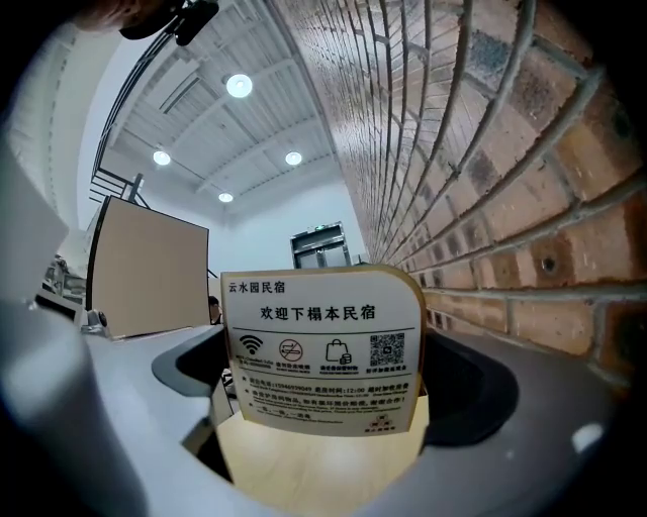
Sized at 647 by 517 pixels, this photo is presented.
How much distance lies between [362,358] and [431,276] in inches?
15.45

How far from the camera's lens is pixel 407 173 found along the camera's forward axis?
32.6cm

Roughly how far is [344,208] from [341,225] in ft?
1.919

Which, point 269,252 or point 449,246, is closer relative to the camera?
point 449,246

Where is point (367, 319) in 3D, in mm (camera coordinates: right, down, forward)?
(22, 32, 71)

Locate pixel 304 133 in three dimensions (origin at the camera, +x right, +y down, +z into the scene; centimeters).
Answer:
(-54.7, -377.5, 396.3)

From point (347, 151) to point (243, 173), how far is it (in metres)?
4.991

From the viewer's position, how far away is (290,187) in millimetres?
5295

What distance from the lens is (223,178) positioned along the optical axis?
4.633m

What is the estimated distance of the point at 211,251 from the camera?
4892 mm

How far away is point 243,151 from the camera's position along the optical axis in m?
3.961

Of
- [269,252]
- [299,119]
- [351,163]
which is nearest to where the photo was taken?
[351,163]

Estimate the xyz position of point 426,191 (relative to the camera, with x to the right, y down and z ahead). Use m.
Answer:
(0.219, -0.136, 0.272)

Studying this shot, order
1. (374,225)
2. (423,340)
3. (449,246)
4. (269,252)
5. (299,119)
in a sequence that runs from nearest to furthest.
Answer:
(423,340), (449,246), (374,225), (299,119), (269,252)

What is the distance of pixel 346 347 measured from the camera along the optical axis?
70 millimetres

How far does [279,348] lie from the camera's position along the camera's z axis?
7.6 cm

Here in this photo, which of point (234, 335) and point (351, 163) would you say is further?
point (351, 163)

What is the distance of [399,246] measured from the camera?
617 millimetres

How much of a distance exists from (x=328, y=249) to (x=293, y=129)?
3749mm

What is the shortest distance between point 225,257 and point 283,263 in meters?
2.560

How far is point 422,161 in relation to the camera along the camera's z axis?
243mm

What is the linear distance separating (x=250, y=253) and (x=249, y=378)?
19.389ft

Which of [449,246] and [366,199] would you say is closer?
[449,246]
